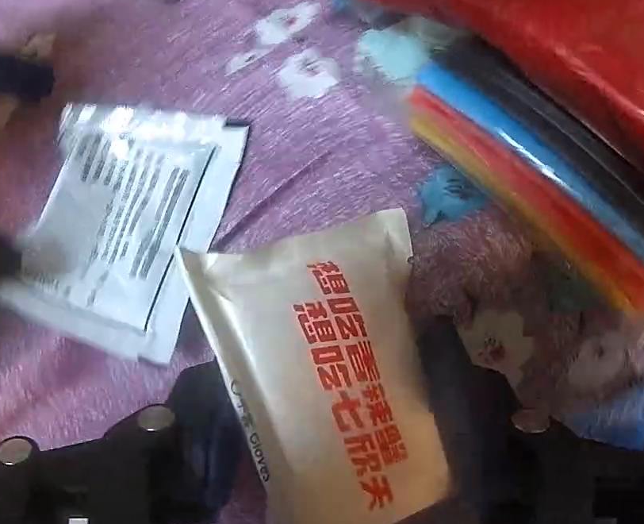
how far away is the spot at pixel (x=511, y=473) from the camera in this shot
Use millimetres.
Maybe 72 mm.

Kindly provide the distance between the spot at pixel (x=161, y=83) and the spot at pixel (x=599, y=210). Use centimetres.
~14.5 cm

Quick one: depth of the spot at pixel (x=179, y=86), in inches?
I'd say 6.2 in.

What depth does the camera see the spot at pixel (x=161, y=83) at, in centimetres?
Around 15.8 cm.

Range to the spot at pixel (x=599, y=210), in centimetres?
Somewhere near 8.5 cm.

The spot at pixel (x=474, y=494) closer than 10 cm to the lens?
yes

